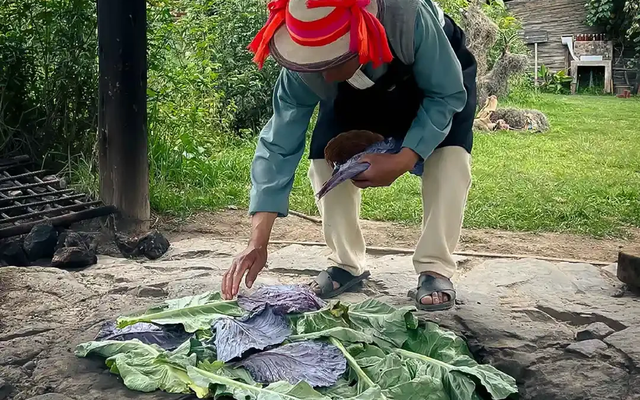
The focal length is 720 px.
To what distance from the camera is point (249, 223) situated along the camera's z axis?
16.2ft

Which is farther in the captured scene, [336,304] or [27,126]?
[27,126]

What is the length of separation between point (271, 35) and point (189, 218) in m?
2.77

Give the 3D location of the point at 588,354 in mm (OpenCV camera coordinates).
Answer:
(934, 537, 2514)

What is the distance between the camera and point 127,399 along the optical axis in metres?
2.14

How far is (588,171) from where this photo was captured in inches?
269

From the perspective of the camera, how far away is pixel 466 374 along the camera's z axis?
2303mm

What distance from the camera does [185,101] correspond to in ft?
20.6

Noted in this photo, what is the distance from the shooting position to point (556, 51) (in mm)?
16312

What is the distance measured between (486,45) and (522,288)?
7795mm

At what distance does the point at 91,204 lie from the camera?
4.42 m

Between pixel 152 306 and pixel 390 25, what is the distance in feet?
4.60

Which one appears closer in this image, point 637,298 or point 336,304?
point 336,304

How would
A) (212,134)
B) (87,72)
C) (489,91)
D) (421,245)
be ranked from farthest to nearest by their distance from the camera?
(489,91)
(212,134)
(87,72)
(421,245)

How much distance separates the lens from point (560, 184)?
246 inches

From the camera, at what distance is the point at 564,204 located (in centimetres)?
548

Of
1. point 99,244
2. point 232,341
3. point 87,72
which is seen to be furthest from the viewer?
point 87,72

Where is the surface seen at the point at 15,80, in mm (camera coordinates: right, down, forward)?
(-2151, -842, 5102)

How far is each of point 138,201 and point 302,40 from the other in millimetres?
2381

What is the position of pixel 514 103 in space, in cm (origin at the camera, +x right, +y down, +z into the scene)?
(334, -166, 1238)

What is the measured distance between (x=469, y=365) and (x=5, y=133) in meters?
4.06

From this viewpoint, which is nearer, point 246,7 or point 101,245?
point 101,245

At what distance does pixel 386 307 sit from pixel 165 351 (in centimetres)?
84
